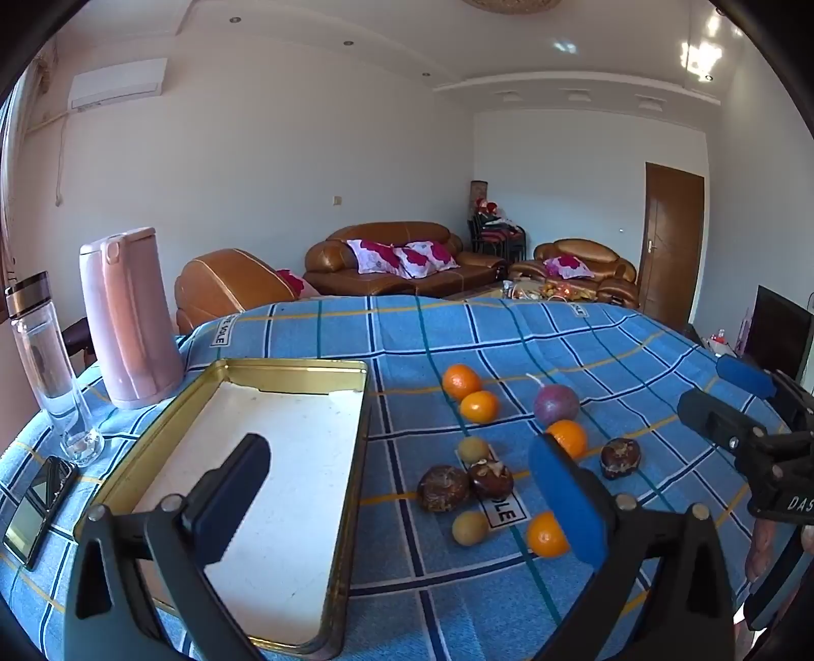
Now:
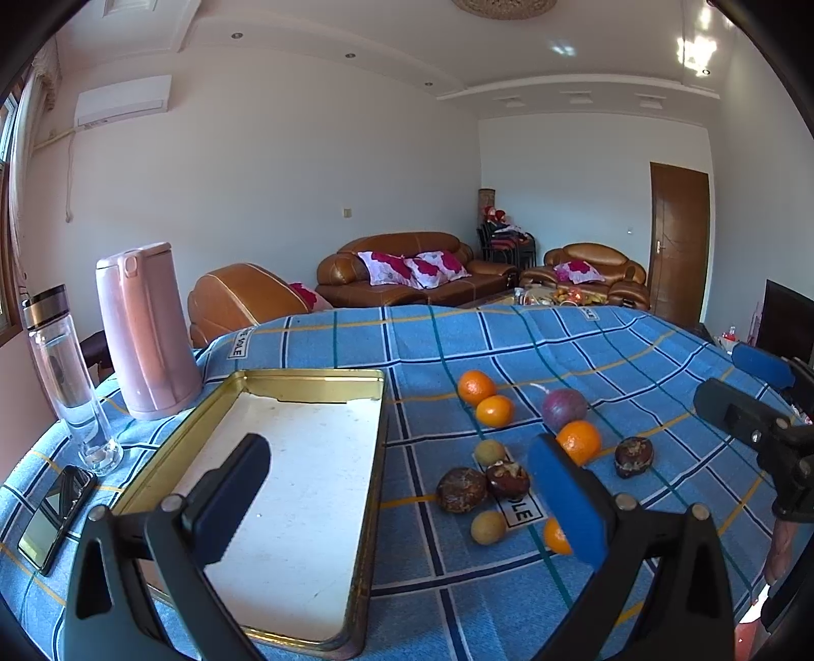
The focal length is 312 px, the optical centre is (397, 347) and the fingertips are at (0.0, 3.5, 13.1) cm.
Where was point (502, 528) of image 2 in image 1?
[484, 529]
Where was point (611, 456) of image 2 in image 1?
[597, 457]
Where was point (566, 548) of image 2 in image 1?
[550, 551]
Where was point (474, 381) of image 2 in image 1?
[459, 375]
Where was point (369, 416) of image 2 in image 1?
[350, 409]
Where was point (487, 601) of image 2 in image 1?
[467, 604]
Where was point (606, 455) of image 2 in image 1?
[592, 456]
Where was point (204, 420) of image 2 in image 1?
[185, 410]
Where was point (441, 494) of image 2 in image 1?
[422, 493]
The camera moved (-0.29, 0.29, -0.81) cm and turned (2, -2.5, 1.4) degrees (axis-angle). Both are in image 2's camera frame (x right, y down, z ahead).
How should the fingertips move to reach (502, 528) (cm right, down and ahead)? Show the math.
In image 1: (484, 529)
Lens distortion: too large to triangulate
Depth ≈ 18.5 cm
Right of the camera ≈ 7.4 cm
Down from the camera ≈ 12.8 cm
Offset = (right, down, depth) - fingertips = (7.4, 12.8, 18.5) - (0.0, 3.5, 13.1) = (7.4, 9.3, 5.4) cm
If I closed now, would that point be between the fingertips? no
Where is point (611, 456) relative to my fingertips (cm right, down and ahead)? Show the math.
In image 1: (597, 457)
Lens distortion: too large to triangulate
Depth ≈ 24.7 cm
Right of the camera ≈ 21.6 cm
Down from the camera ≈ 11.1 cm
Offset = (right, down, depth) - fingertips = (21.6, 11.1, 24.7) - (0.0, 3.5, 13.1) = (21.6, 7.6, 11.6) cm
If I closed now, would that point be between the fingertips? no
